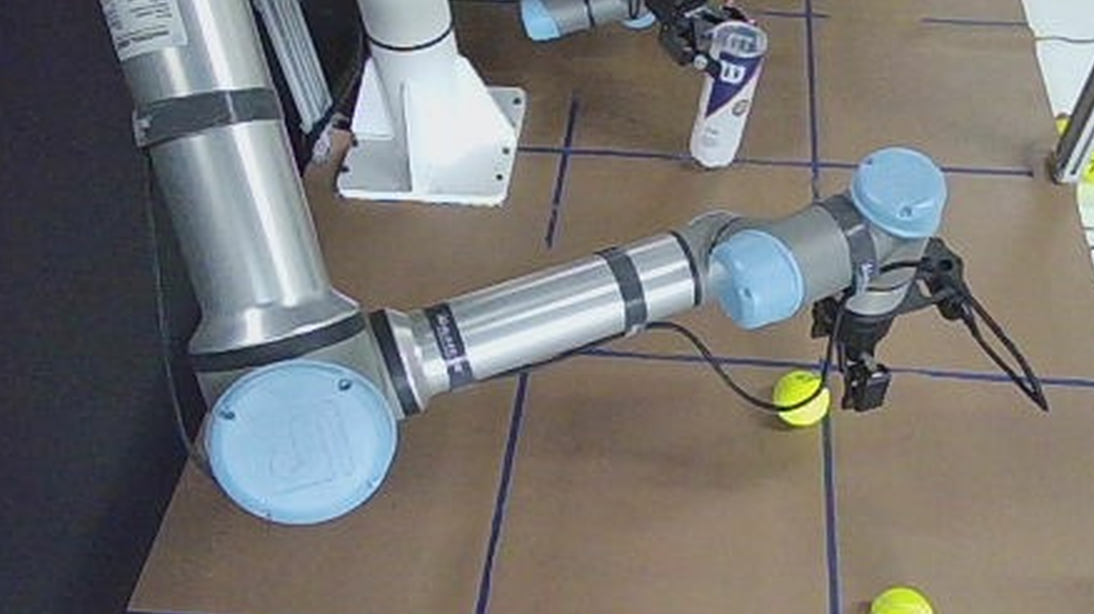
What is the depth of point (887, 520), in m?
1.107
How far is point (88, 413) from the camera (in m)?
1.086
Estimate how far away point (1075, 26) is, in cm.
184.6
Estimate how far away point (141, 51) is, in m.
0.559
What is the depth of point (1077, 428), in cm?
118.0
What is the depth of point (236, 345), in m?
0.591
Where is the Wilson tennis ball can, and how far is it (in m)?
(738, 46), 1.291 m
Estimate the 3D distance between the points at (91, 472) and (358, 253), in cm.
45.4
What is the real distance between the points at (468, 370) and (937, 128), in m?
1.040
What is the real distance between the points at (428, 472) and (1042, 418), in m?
0.785
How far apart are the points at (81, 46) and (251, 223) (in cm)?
59.1
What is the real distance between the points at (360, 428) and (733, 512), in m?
0.594
